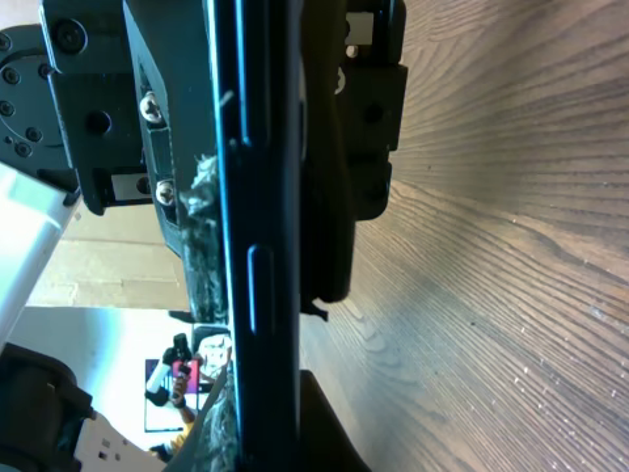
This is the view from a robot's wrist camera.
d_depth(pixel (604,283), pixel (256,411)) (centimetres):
14.0
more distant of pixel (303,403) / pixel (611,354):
pixel (611,354)
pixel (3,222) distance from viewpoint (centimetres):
18.8
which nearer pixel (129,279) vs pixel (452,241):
pixel (452,241)
